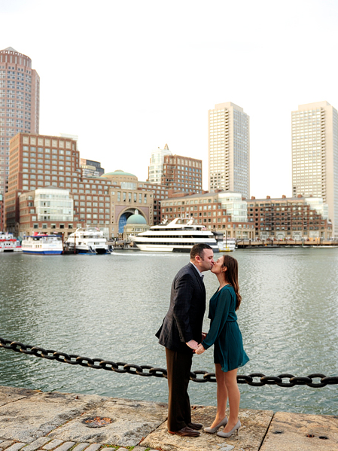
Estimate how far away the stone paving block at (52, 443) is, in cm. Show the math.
Opposite edges: (44, 449), (60, 439)
Actual size: about 23.7 cm
Size in the image = sqrt((60 - 44)^2 + (449 - 439)^2) = 19 px
Focal length: about 400 px
Depth = focal length * actual size / size in the image = 400 * 23.7 / 19 = 498.9 cm
